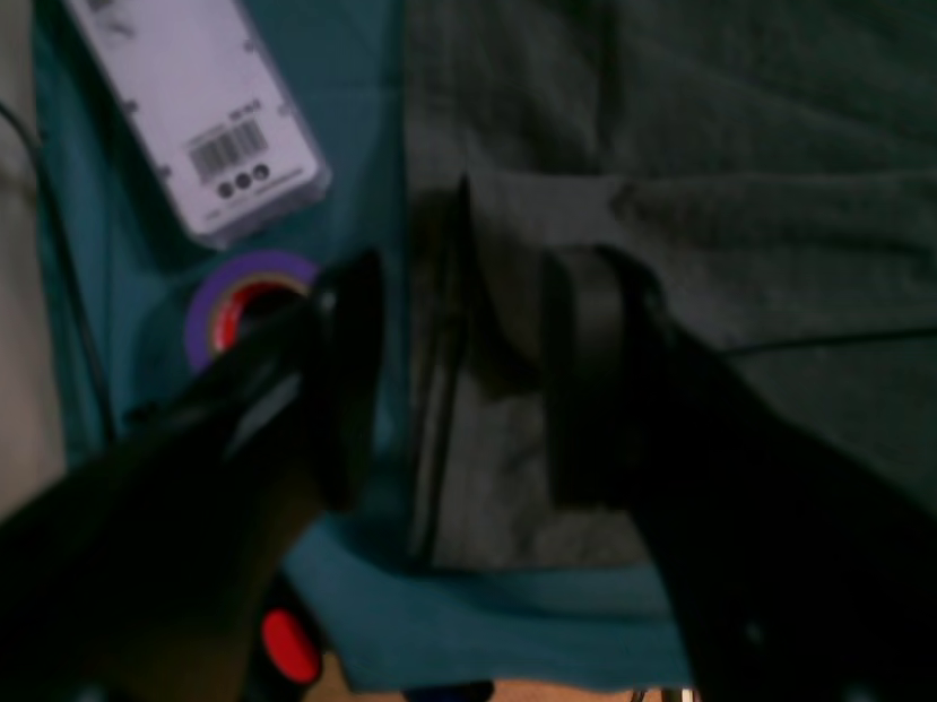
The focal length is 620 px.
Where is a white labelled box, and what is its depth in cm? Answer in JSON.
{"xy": [189, 79], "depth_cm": 19.0}
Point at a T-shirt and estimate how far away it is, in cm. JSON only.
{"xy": [821, 158], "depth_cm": 19.4}
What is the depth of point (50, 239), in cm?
20.5
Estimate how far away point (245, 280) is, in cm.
19.0
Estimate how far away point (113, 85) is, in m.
0.189
